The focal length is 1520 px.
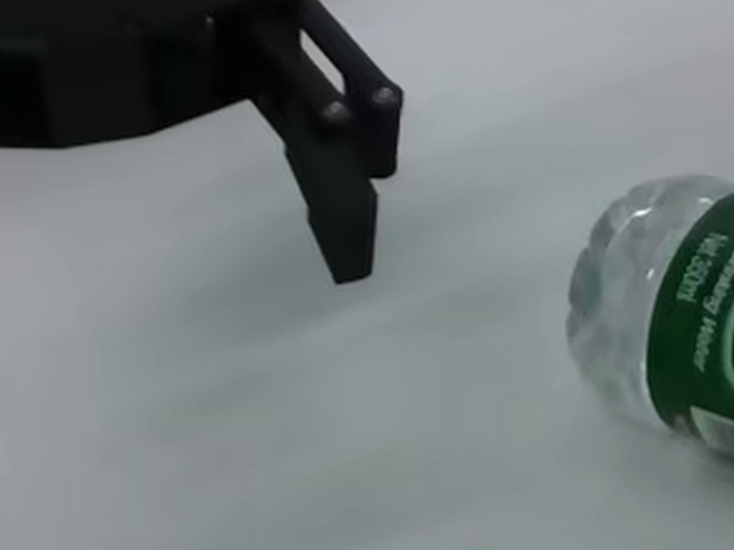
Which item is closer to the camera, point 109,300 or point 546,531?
point 546,531

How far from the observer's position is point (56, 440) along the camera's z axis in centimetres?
44.8

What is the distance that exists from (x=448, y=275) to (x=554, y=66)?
0.113 meters

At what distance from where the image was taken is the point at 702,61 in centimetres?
50.1

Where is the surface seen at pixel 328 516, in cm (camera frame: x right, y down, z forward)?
(-1.0, 6.2, 38.6)

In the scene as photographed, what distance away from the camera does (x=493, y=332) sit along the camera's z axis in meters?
0.424

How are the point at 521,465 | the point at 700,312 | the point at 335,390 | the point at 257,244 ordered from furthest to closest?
1. the point at 257,244
2. the point at 335,390
3. the point at 521,465
4. the point at 700,312

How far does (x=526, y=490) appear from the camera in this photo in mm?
370

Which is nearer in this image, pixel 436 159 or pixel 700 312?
pixel 700 312

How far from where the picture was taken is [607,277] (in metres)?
0.345

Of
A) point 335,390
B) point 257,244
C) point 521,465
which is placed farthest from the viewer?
point 257,244

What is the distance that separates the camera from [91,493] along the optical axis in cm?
42.3

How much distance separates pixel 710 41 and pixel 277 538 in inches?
9.24

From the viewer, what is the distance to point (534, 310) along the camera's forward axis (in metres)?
0.427

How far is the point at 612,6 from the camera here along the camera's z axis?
0.549 m

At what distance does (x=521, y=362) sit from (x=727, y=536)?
3.49 inches

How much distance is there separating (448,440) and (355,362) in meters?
0.049

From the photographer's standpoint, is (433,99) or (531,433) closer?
(531,433)

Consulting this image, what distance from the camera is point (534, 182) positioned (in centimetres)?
47.8

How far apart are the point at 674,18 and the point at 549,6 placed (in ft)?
0.175

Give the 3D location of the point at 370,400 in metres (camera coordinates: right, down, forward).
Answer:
(0.001, 0.034, 0.417)

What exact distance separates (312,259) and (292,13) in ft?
0.522

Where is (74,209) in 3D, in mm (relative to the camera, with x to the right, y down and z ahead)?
(-104, -23, 554)
